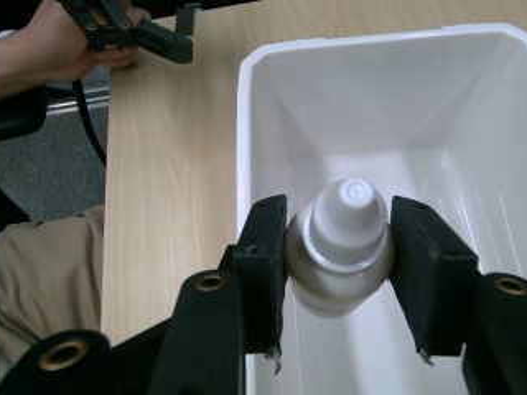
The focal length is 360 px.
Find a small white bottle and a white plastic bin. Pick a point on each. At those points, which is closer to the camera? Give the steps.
Small white bottle: pixel (338, 244), depth: about 8.2 cm
White plastic bin: pixel (430, 111), depth: about 27.2 cm
Compare the depths: 8.2 < 27.2
Answer: small white bottle
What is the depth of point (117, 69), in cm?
38.9
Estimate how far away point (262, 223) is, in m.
0.087
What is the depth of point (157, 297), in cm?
28.9
